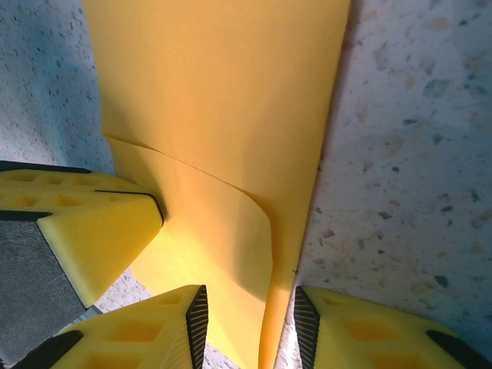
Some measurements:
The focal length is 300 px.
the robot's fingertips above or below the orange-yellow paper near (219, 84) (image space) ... below
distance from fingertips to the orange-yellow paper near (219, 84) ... 6.4 cm
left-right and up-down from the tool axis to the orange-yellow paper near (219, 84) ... left by 0.9 cm, then up by 6.1 cm
